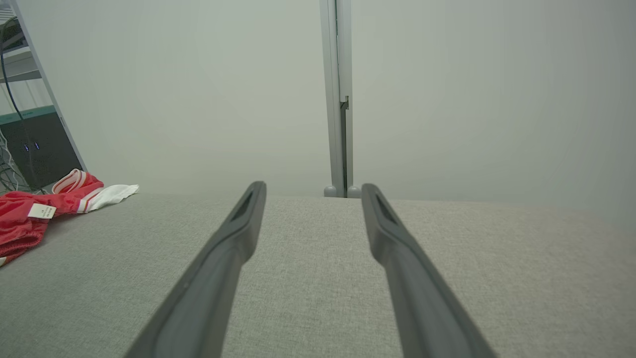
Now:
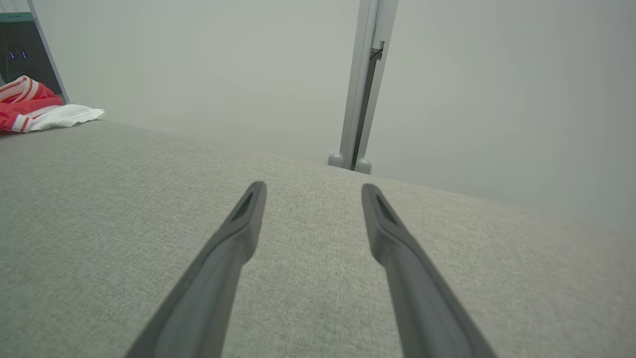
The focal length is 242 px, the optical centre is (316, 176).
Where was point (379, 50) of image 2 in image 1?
[346, 102]
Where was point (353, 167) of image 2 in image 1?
[345, 195]
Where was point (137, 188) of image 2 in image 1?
[192, 236]
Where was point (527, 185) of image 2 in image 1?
[489, 182]
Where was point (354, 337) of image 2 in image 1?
[349, 294]
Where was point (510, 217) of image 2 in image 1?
[456, 209]
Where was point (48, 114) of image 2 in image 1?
[101, 195]
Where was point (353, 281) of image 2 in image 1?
[346, 265]
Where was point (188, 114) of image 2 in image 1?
[200, 175]
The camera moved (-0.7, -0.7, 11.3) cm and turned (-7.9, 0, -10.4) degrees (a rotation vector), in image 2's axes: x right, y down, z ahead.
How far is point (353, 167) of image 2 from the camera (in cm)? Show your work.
In image 1: (345, 195)
Lens distortion: small
Without the rotation = (345, 195) rotated by (7.9, 0, 10.4) degrees = (344, 167)
Parallax in x = 344 - 353 = -9 px, too small to triangulate
Depth by eye ≈ 61.7 cm
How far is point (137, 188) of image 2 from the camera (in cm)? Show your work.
In image 1: (192, 236)
Lens distortion: small
Without the rotation = (192, 236) rotated by (7.9, 0, 10.4) degrees = (189, 179)
Parallax in x = 189 - 137 = 52 px
Pixels from centre = 189 - 316 = -127 px
Depth = (focal length × move right - pixels from centre × move ahead) / parallax = (242 × (-0.7) - (-127) × 11.3) / 52 = (-169.4 - (-1435.1)) / 52 = 1265.7 / 52 = 24.3 cm
